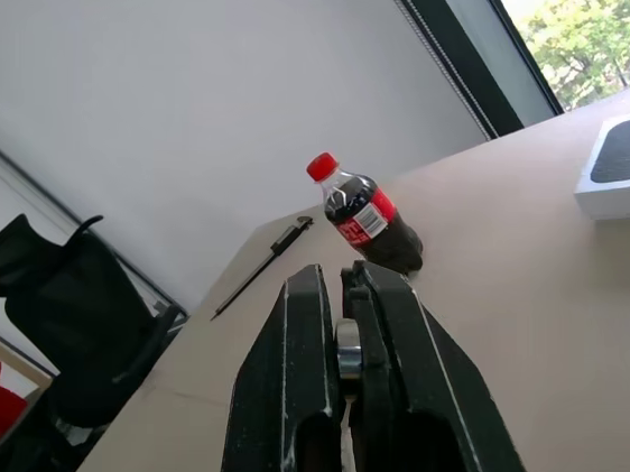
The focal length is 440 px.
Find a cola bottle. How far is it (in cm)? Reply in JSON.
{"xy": [358, 206], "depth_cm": 41.9}
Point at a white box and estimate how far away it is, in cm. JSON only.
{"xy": [619, 190], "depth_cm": 31.0}
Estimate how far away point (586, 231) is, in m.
0.34
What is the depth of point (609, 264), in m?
0.31
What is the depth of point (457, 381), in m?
0.06
